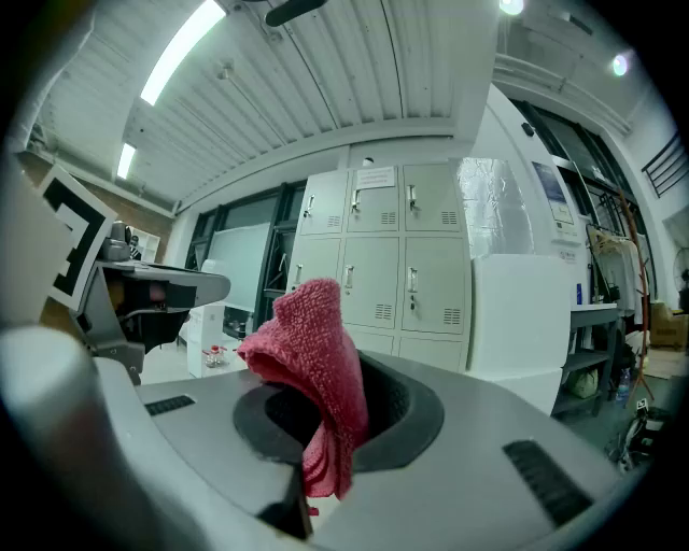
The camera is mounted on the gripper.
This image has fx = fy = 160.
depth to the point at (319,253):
88.6 centimetres
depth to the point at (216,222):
278.7 centimetres
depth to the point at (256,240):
228.4 centimetres
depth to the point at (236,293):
219.4 centimetres
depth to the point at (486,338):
51.5 centimetres
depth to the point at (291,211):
222.7 centimetres
